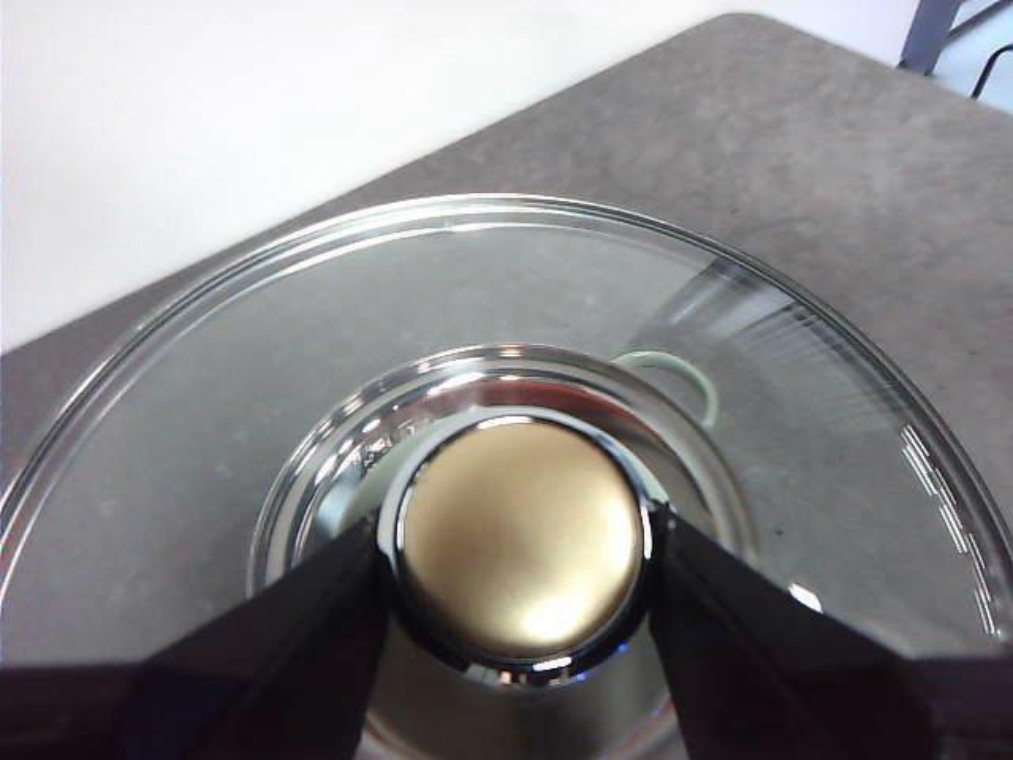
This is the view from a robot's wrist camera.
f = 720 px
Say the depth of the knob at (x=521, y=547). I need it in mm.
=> approx. 107 millimetres
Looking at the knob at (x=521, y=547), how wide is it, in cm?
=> approx. 4.3 centimetres
